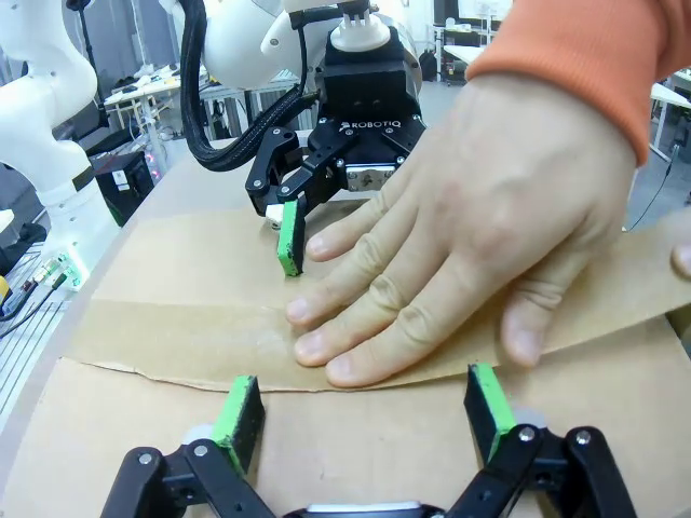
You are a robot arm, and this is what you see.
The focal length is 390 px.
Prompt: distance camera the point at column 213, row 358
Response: 17.3cm

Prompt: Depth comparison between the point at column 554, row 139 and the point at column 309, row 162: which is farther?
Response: The point at column 309, row 162

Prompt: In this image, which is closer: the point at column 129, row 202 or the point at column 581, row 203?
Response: The point at column 581, row 203

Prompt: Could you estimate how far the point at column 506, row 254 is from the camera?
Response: 11.9cm

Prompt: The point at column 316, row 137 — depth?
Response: 23.4cm

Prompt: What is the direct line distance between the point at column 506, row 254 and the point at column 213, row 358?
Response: 13.5cm

